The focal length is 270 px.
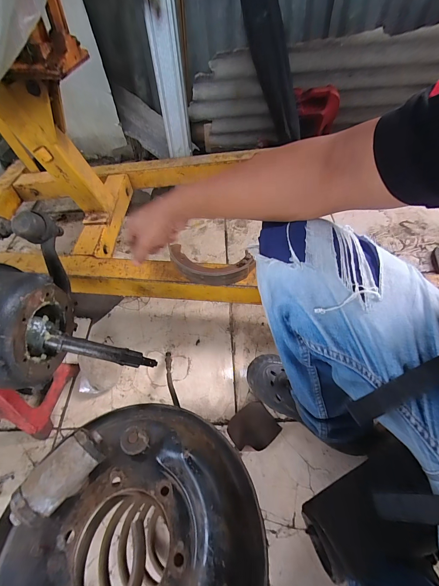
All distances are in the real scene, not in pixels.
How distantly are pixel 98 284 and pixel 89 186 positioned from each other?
284 millimetres

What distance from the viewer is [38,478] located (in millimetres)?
271

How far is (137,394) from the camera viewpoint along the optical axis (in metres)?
0.66

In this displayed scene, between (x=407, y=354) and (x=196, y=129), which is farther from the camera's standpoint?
(x=196, y=129)

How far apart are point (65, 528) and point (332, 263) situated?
0.40m

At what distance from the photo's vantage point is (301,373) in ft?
1.38

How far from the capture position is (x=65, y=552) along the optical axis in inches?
10.46

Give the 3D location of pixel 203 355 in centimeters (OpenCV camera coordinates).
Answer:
(-4.2, 16.5, 71.1)

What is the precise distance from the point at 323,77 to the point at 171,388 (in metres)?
1.17

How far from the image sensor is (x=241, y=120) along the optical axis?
1172mm

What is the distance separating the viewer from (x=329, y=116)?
1.09 metres

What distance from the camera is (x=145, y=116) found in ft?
3.79

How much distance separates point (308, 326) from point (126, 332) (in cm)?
57.0

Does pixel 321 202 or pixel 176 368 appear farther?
pixel 176 368

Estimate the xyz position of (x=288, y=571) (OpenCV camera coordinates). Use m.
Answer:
(0.117, 0.475, 0.465)

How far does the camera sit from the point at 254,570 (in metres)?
0.25

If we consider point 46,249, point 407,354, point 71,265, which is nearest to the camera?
point 407,354

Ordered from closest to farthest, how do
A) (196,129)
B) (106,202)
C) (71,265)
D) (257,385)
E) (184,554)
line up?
(184,554)
(257,385)
(71,265)
(106,202)
(196,129)

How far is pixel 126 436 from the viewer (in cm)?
31.9

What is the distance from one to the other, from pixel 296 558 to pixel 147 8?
47.60 inches

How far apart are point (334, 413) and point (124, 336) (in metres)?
0.55

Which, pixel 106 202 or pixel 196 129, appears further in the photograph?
pixel 196 129

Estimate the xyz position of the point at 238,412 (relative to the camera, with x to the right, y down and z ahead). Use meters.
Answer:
(0.042, 0.268, 0.609)
